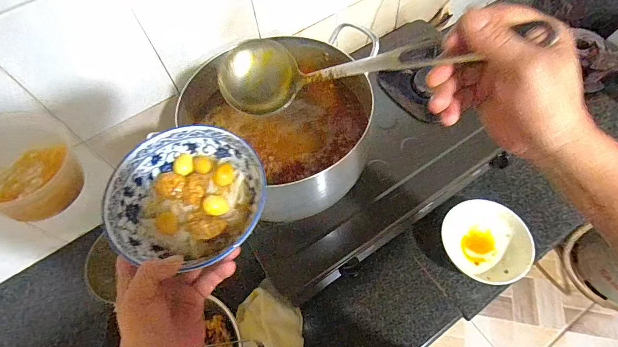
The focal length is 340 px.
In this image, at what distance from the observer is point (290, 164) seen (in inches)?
23.00

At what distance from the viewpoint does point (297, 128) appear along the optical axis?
2.033 ft

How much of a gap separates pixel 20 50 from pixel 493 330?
147.0cm

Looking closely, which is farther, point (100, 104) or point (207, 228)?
point (100, 104)

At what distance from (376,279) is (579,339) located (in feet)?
3.24

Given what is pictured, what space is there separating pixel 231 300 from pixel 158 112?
0.41 metres

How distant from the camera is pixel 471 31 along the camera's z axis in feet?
0.84

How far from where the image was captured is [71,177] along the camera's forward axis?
0.44 metres

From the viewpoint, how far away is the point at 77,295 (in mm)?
774

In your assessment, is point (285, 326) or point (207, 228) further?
point (285, 326)

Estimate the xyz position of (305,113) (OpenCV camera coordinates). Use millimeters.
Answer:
(-6, -112, 636)

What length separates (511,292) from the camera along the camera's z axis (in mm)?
1245

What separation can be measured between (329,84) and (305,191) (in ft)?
0.72

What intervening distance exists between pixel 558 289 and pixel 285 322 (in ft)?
3.77

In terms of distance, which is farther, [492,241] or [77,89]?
[492,241]

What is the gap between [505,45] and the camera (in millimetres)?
246

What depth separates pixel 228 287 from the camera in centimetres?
66.7

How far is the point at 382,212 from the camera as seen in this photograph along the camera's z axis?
2.259ft

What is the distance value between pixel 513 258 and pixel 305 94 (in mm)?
521

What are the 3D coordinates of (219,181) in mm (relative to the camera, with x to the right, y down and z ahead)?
(-107, 10, 404)

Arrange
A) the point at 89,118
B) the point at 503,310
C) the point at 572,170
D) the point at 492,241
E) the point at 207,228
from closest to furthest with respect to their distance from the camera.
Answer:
the point at 572,170 < the point at 207,228 < the point at 89,118 < the point at 492,241 < the point at 503,310

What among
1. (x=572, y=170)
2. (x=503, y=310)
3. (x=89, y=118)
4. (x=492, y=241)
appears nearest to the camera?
(x=572, y=170)

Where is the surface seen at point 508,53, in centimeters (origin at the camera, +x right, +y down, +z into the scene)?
(14.4, -8.6, 24.4)
